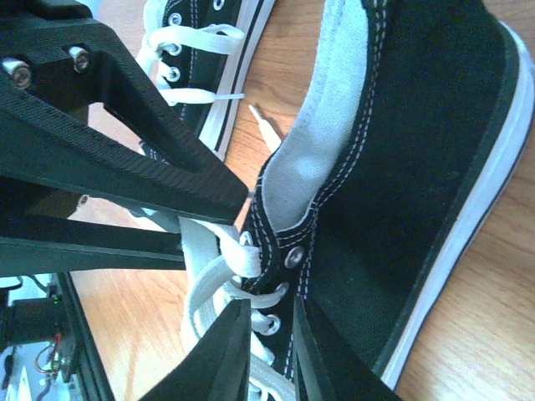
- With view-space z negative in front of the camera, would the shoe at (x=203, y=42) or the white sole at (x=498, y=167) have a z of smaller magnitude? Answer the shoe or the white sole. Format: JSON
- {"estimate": "the white sole"}
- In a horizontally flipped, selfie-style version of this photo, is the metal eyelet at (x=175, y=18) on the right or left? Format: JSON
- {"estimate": "right"}
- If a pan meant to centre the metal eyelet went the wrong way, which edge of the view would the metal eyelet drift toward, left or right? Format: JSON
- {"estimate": "left"}
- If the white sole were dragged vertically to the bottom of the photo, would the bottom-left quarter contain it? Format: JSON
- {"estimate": "no"}
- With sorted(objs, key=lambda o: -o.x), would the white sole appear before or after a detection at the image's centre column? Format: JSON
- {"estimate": "before"}
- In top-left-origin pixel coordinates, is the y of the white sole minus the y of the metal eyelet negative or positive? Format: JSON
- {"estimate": "positive"}
